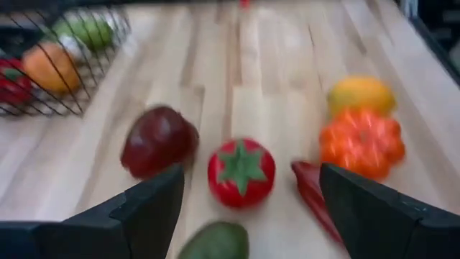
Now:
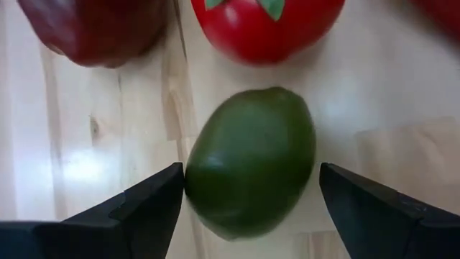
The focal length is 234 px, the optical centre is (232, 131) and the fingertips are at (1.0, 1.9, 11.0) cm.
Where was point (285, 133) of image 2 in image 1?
[235, 248]
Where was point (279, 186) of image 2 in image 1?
out of view
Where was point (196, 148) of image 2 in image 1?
[182, 251]
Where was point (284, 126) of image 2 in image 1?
[236, 243]
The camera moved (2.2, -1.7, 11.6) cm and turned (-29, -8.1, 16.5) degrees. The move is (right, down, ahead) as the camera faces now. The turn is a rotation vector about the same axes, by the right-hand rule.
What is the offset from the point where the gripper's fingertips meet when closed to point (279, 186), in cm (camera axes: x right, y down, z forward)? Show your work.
Same point in image 1: out of view, so can't triangulate
Depth ≈ 9.2 cm
Right of the camera = (x - centre x) · depth / focal length = (279 - 232) · 9.2 / 234 = 1.8 cm
Down from the camera = (y - centre y) · depth / focal length = (186 - 131) · 9.2 / 234 = 2.2 cm
From the fingertips = (right, down, depth) - fingertips = (1.8, 2.2, 9.2) - (1.0, 1.9, 11.0) = (0.8, 0.3, -1.8) cm
Between the fingers? yes
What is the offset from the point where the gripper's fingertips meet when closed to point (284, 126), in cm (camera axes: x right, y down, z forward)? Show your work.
Same point in image 1: (236, 243)
Lens distortion: small
Corrected for the turn = (236, 243) rotated by (29, 8.1, -16.5) degrees = (281, 109)
Parallax in y = 109 - 126 = -17 px
Pixels from centre = 109 - 131 = -22 px
Depth = (focal length · move down - pixels from centre · move ahead) / parallax = (234 · (-1.7) - (-22) · 11.6) / (-17) = (-397.8 - (-255.2)) / (-17) = -142.6 / (-17) = 8.4 cm
Right of the camera = (x - centre x) · depth / focal length = (284 - 232) · 8.4 / 234 = 1.9 cm
Down from the camera = (y - centre y) · depth / focal length = (126 - 131) · 8.4 / 234 = -0.2 cm
From the fingertips = (right, down, depth) - fingertips = (1.9, -0.2, 8.4) - (1.0, 1.9, 11.0) = (0.9, -2.1, -2.6) cm
Between the fingers? no
